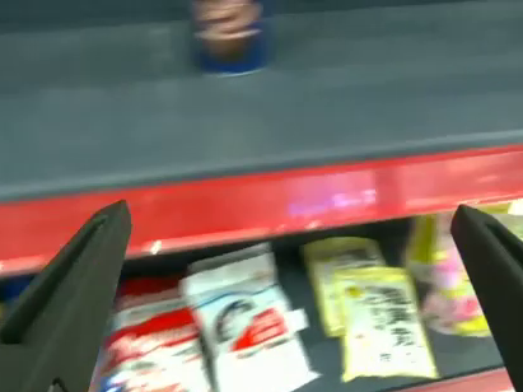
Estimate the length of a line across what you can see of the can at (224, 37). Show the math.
True size ≈ 6.1 cm
Opposite edges: (195, 37), (266, 37)
Size in the image = 266 − 195 = 71 px
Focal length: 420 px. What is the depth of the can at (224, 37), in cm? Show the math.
Distance = focal length × true size / size in the image = 420 × 6.1 / 71 = 36.1 cm
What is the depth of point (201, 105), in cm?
32.7
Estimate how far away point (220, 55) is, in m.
0.35
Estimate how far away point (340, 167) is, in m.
0.27
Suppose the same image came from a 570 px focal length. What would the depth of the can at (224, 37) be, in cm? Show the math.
Distance = focal length × true size / size in the image = 570 × 6.1 / 71 = 49.0 cm
